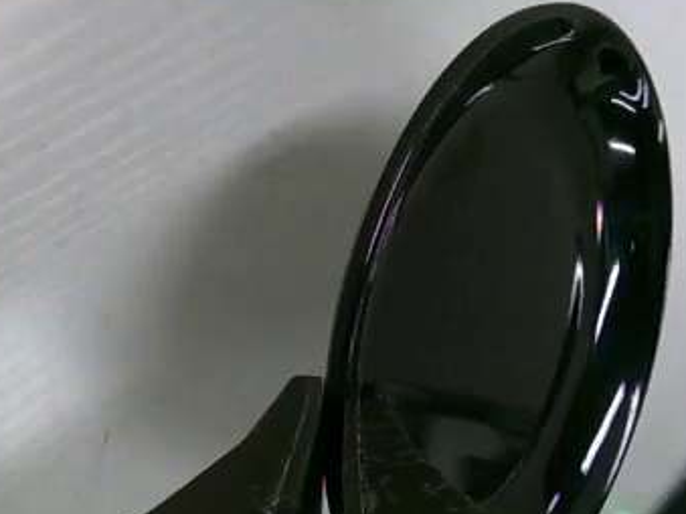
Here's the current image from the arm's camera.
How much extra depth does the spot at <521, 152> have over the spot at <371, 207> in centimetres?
Something like 4.4 cm.

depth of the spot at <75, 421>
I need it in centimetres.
19.3 cm from the camera.

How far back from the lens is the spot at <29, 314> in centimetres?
I'd estimate 18.3 cm.

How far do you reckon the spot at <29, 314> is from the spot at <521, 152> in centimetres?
Looks like 11.7 cm.

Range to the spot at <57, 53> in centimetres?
Depth: 17.8 cm.

